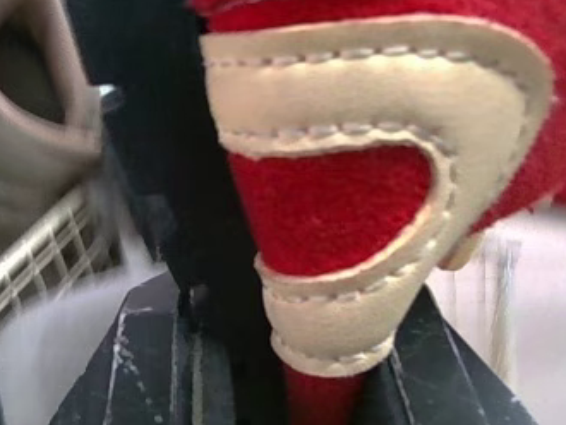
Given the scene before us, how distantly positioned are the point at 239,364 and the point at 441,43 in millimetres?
38

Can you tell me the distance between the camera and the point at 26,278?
0.184 m

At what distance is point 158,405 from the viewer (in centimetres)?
6.1

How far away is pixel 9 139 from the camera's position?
188 mm

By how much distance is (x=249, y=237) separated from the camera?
0.214ft

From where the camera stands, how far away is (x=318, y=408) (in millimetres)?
68

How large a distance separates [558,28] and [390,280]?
2.4 centimetres

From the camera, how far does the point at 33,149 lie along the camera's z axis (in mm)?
193

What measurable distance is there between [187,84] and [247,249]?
0.055 feet

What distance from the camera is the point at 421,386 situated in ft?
0.211

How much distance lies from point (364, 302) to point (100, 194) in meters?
0.166

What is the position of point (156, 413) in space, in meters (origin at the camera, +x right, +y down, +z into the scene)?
(-0.011, 0.018, 0.061)

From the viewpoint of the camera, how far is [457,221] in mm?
58

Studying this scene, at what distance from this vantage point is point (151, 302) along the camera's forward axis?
73mm

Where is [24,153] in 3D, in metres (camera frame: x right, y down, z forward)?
(-0.075, -0.018, 0.192)

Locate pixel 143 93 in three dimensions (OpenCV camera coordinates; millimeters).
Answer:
(-13, -11, 60)
